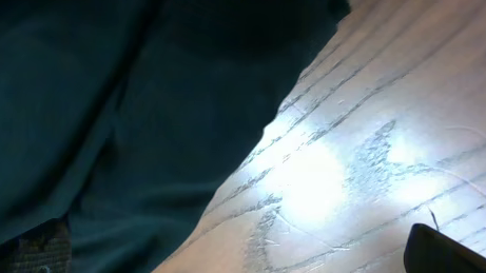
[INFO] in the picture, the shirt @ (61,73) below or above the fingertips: Above
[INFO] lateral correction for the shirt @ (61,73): Left
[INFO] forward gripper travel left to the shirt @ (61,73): 9.1 cm
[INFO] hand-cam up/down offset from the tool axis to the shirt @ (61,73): Up 2.4 cm
